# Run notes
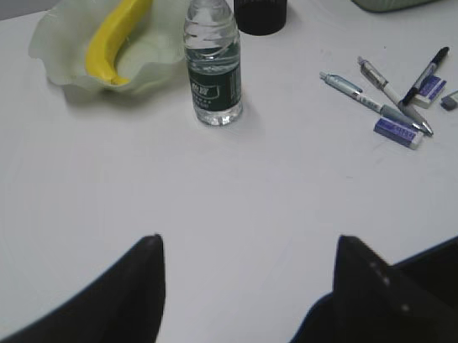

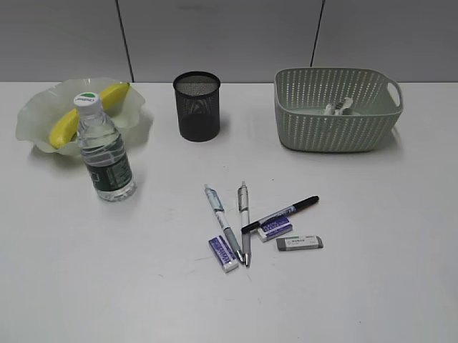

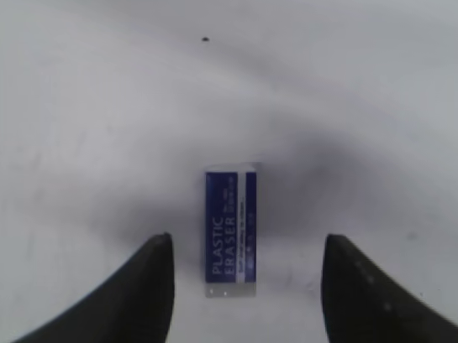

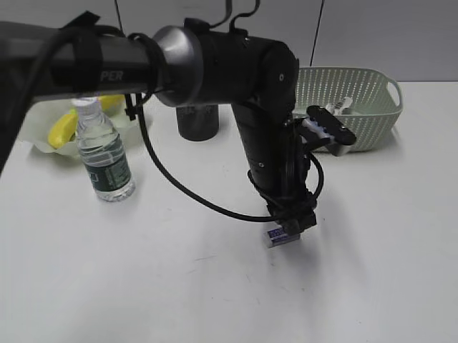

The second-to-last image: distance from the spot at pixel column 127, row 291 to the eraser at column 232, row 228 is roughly 72 mm
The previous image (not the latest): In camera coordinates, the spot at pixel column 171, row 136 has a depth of 160 mm.
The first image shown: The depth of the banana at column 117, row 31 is 549 mm.
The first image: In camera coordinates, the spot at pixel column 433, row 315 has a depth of 78 mm.
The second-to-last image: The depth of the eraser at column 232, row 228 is 156 mm.
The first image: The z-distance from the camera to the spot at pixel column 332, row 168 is 442 mm.
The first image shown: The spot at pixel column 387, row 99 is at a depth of 499 mm.
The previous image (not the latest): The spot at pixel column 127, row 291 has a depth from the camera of 88 mm.
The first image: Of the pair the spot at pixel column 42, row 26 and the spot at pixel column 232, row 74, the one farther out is the spot at pixel column 42, row 26.
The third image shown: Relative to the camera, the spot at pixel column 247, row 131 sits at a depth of 162 mm.
